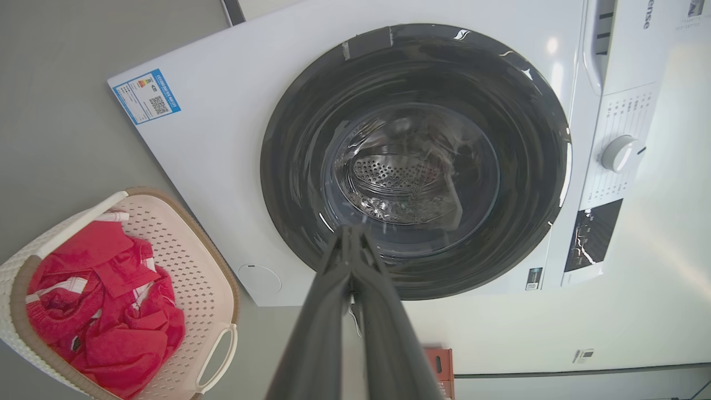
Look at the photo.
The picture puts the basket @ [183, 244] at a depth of 46.6cm.
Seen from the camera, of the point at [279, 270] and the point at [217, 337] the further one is the point at [279, 270].
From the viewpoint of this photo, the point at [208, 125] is 47.7cm away.
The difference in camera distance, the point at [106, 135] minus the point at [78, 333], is 10.9cm.
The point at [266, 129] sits 43.4cm from the camera.
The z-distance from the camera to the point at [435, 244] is 53.9cm.
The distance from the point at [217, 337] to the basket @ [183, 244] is 17.2cm.
